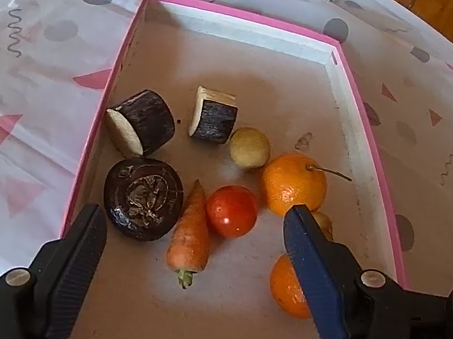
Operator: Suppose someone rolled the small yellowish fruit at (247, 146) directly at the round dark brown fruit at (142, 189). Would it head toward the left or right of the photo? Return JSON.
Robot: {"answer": "left"}
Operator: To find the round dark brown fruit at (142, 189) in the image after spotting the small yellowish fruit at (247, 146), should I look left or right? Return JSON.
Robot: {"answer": "left"}
